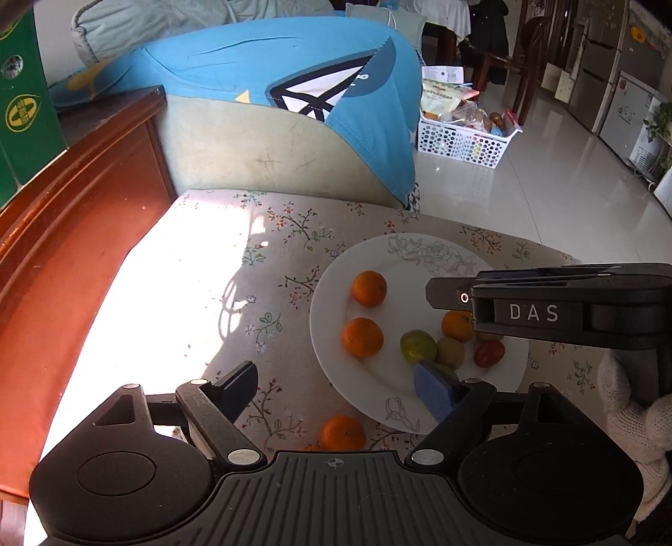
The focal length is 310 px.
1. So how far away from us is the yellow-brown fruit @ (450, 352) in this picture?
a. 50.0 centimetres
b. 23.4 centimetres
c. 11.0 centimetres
b.
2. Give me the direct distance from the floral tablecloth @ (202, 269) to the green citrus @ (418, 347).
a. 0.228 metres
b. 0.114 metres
a.
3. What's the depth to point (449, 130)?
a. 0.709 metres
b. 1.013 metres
b.
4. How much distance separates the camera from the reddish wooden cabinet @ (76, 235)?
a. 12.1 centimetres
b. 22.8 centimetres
b.
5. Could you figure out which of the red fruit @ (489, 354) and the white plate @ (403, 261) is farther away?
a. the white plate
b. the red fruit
a.
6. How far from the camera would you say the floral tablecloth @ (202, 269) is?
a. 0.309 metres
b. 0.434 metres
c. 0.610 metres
a.
